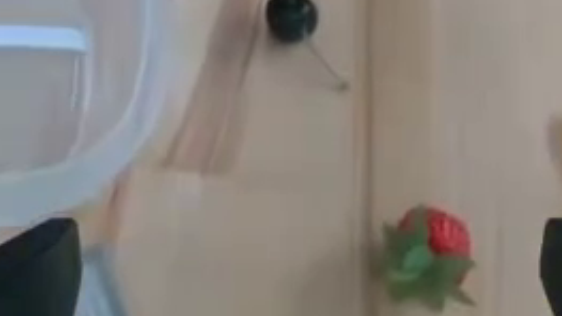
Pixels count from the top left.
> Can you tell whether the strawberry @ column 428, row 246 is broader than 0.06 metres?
no
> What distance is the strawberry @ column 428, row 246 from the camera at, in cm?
roughly 25.5 centimetres
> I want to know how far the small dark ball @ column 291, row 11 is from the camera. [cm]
roughly 32.2 centimetres
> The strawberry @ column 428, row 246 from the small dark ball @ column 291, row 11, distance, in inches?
roughly 5.0 inches
